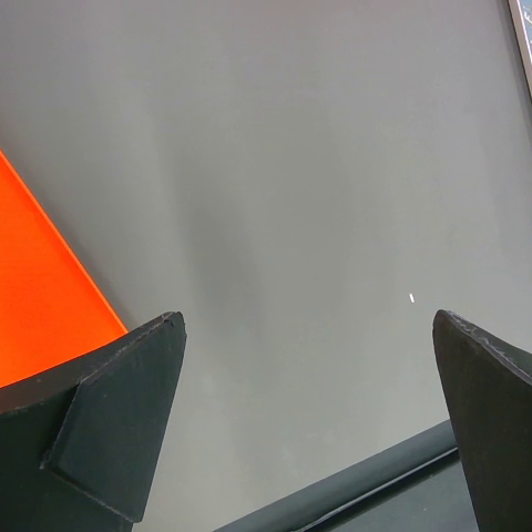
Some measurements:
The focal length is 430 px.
> lateral offset of the orange lid from the gripper fingers? Answer in a sentence.
I'd say 172 mm to the left.
> How much reach is still needed along the approach axis to get level with the orange lid? Tell me briefly.
Close to 65 mm.
